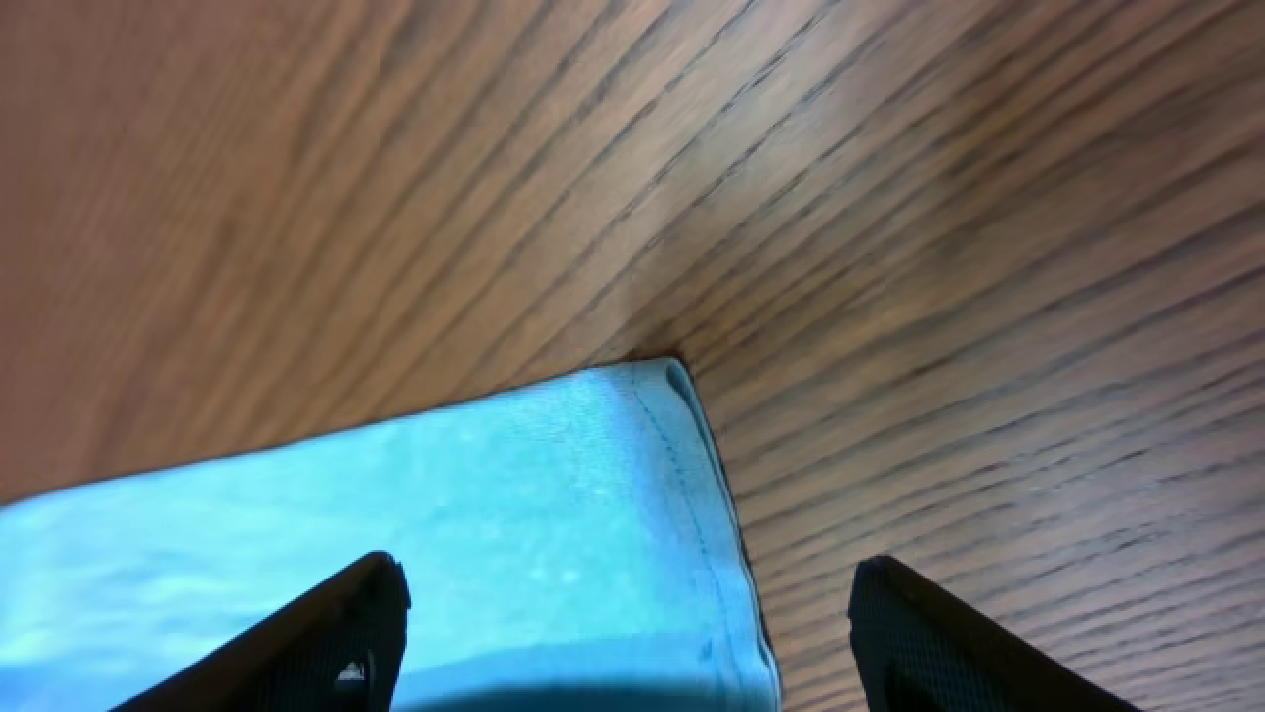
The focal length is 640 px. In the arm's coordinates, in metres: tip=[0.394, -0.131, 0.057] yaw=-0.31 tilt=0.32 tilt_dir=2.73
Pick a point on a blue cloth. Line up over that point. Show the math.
Blue cloth: at (538, 493)
Where the gripper would land: (714, 401)
Gap right in the picture: about -0.048 m
Gap up in the picture: about -0.036 m
Picture right, in the arm's axes = (cos(yaw), sin(yaw)) = (cos(-0.31), sin(-0.31)) = (0.952, -0.305)
Picture up, in the arm's axes = (-sin(yaw), cos(yaw)) = (0.305, 0.952)
Move = gap right * picture right + gap up * picture up = -0.048 * (0.952, -0.305) + (-0.036) * (0.305, 0.952) = (-0.057, -0.020) m
Goal = tip + move = (0.394, -0.131) + (-0.057, -0.020) = (0.337, -0.151) m
Distance to move = sqrt((-0.057)^2 + (-0.020)^2) = 0.060 m
Lined up to begin with (within 0.02 m)? 0.060 >= 0.02, so no
